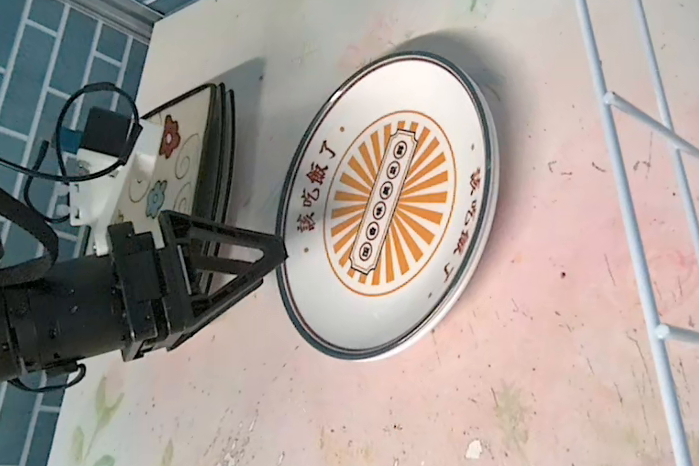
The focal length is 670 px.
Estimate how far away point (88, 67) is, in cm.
84.4
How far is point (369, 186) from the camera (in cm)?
49.9
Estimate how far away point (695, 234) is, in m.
0.327
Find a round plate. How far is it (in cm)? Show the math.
Pixel: (389, 197)
Endpoints: (341, 357), (432, 55)
Apparent size = sqrt((432 - 341)^2 + (357 - 55)^2) = 315 px
Actual size: about 20.7 cm
Distance = focal length * actual size / apparent size = 670 * 20.7 / 315 = 44.0 cm
